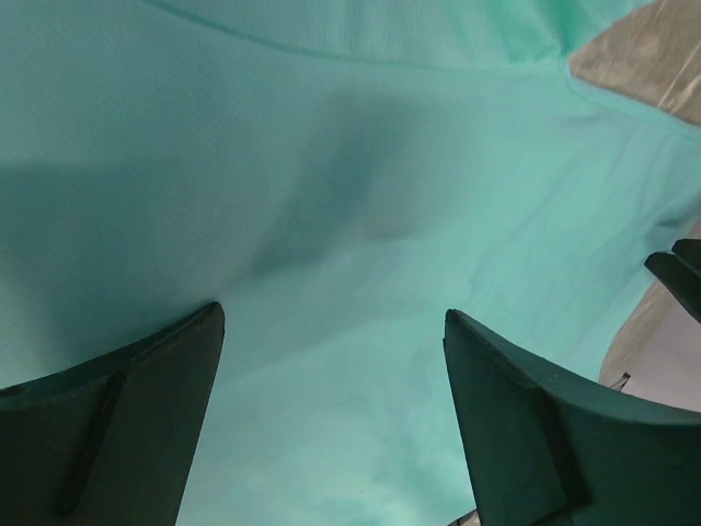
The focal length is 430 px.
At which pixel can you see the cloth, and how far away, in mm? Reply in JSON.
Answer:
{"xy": [351, 197], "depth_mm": 154}

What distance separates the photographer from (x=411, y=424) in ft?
0.98

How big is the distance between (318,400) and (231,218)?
4.73 inches

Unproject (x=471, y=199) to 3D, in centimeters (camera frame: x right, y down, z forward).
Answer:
(5.7, -3.0, 19.8)

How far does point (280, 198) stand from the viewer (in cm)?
13.8

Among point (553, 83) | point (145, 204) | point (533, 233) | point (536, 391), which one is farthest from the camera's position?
point (533, 233)

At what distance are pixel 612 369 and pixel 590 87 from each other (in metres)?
0.54

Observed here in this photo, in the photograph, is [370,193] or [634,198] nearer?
[370,193]

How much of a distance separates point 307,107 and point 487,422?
0.323 ft

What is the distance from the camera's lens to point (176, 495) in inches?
4.43

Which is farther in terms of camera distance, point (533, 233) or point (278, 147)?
point (533, 233)

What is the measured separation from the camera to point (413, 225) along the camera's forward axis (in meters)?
0.18

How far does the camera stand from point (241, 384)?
0.581 feet

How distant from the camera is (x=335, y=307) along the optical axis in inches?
7.14

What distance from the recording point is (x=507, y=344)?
10.9 cm

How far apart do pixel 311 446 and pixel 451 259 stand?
129 millimetres

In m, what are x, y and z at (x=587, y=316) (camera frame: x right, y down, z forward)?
(0.225, 0.047, 0.400)

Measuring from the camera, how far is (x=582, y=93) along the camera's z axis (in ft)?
0.66
